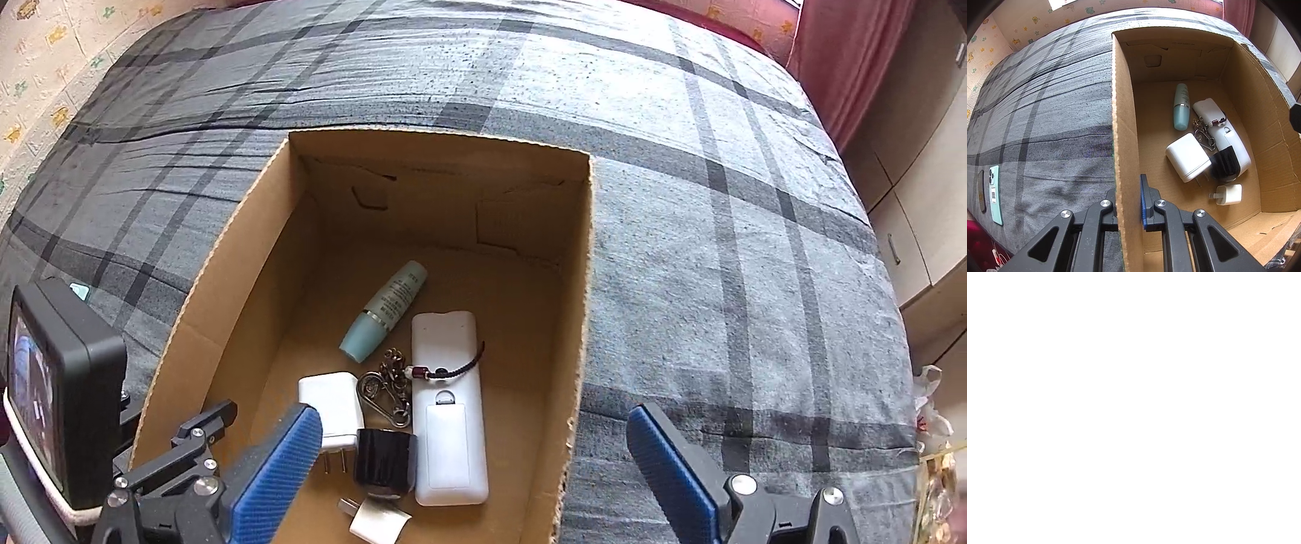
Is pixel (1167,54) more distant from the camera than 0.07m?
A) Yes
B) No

A

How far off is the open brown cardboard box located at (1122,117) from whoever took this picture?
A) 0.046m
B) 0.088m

B

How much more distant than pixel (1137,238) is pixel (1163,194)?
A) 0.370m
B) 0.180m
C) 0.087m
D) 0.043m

C

